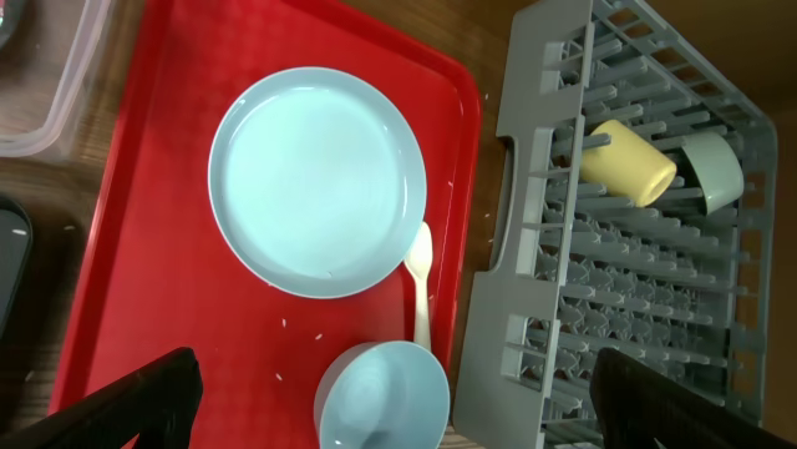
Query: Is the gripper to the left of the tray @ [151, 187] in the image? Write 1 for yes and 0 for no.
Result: 0
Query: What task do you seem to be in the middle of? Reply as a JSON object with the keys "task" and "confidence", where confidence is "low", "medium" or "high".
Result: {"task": "moving tableware between a tray and a dish rack", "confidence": "medium"}
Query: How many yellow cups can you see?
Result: Just one
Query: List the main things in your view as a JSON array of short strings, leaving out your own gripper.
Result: ["red tray", "pale blue plate", "white spoon-like utensil", "pale blue cup", "grey dish rack", "yellow cup", "pale green-grey cup or bowl", "clear plastic container", "black object at the left edge"]
